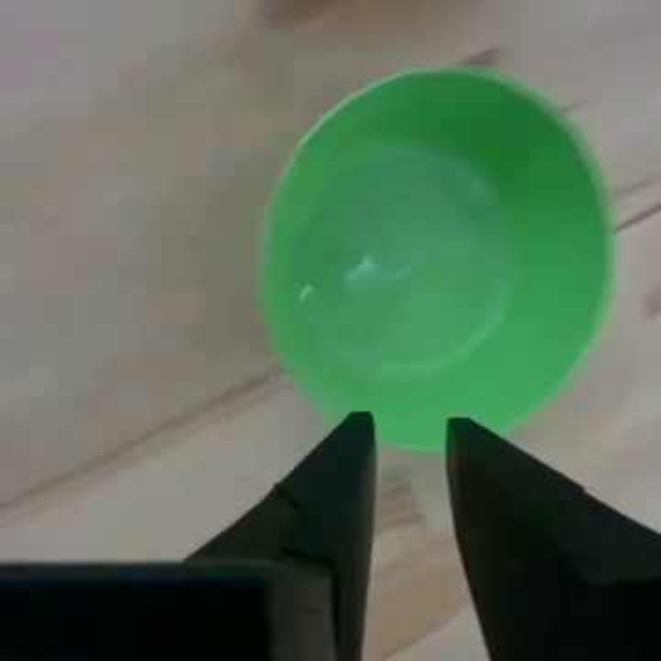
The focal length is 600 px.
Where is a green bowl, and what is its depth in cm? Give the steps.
Position in the image: (439, 254)
Edge pixels: (284, 172), (593, 339)
Size in pixels = √((593 - 284)² + (339 - 172)²) = 351 px
True size ≈ 12.2 cm
Distance = focal length · true size / size in pixels = 600 · 12.2 / 351 = 20.9 cm
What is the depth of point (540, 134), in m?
0.194
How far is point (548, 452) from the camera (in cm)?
26.5
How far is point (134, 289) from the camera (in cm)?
20.0
